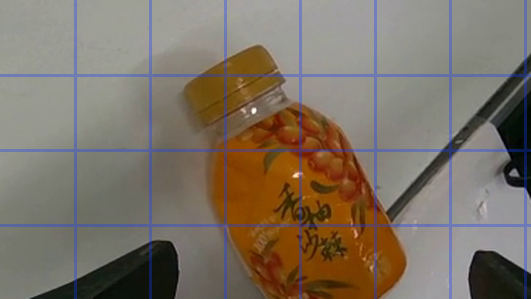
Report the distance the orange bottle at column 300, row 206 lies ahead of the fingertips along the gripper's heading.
Something like 5.2 centimetres.
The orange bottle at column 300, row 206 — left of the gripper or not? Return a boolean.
true
